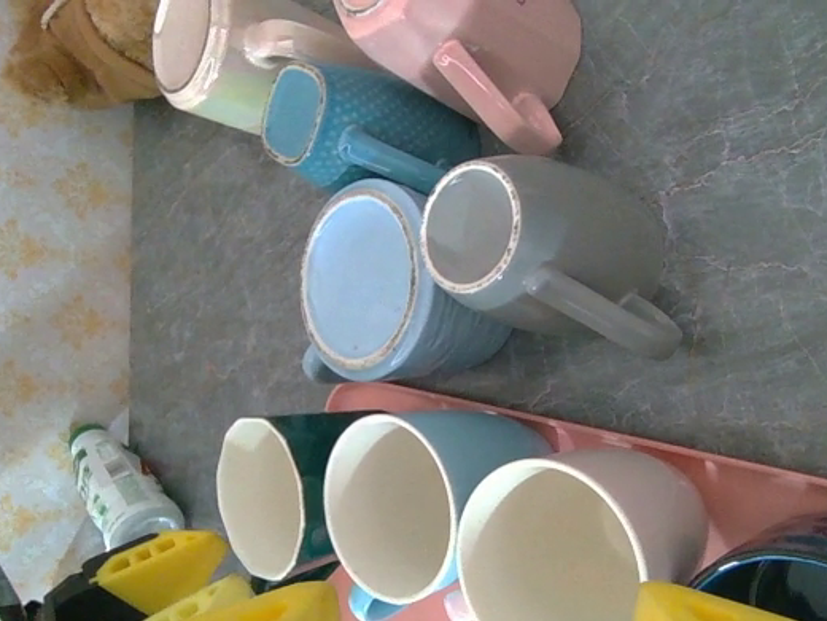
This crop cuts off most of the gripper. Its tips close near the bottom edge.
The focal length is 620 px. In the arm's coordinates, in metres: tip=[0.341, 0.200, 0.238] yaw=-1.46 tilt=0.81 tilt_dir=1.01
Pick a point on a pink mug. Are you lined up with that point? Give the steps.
Pink mug: pixel (498, 59)
Going straight down, the gripper lands at: (815, 466)
Gap right in the picture: about -0.121 m
Gap up in the picture: about 0.190 m
Picture right, in the arm's axes = (cos(yaw), sin(yaw)) = (cos(-1.46), sin(-1.46)) = (0.111, -0.994)
Picture up, in the arm's axes = (-sin(yaw), cos(yaw)) = (0.994, 0.111)
Move = gap right * picture right + gap up * picture up = -0.121 * (0.111, -0.994) + 0.190 * (0.994, 0.111) = (0.175, 0.141) m
New position = tip + move = (0.341, 0.200) + (0.175, 0.141) = (0.516, 0.341) m
Length of the move = sqrt(0.175^2 + 0.141^2) = 0.225 m
Lined up (within 0.02 m)? 0.225 >= 0.02, so no
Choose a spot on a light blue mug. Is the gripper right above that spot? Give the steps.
Light blue mug: pixel (342, 126)
Going straight down, the gripper lands at: (815, 466)
Gap right in the picture: about -0.189 m
Gap up in the picture: about 0.163 m
Picture right, in the arm's axes = (cos(yaw), sin(yaw)) = (cos(-1.46), sin(-1.46)) = (0.111, -0.994)
Picture up, in the arm's axes = (-sin(yaw), cos(yaw)) = (0.994, 0.111)
Move = gap right * picture right + gap up * picture up = -0.189 * (0.111, -0.994) + 0.163 * (0.994, 0.111) = (0.141, 0.206) m
New position = tip + move = (0.341, 0.200) + (0.141, 0.206) = (0.482, 0.406) m
Length of the move = sqrt(0.141^2 + 0.206^2) = 0.250 m
Lined up (within 0.02 m)? 0.250 >= 0.02, so no
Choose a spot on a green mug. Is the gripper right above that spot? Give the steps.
Green mug: pixel (272, 465)
Going straight down, the gripper lands at: (815, 466)
Gap right in the picture: about -0.230 m
Gap up in the picture: about -0.007 m
Picture right, in the arm's axes = (cos(yaw), sin(yaw)) = (cos(-1.46), sin(-1.46)) = (0.111, -0.994)
Picture up, in the arm's axes = (-sin(yaw), cos(yaw)) = (0.994, 0.111)
Move = gap right * picture right + gap up * picture up = -0.230 * (0.111, -0.994) + (-0.007) * (0.994, 0.111) = (-0.032, 0.228) m
New position = tip + move = (0.341, 0.200) + (-0.032, 0.228) = (0.309, 0.428) m
Length of the move = sqrt((-0.032)^2 + 0.228^2) = 0.230 m
Lined up (within 0.02 m)? 0.230 >= 0.02, so no
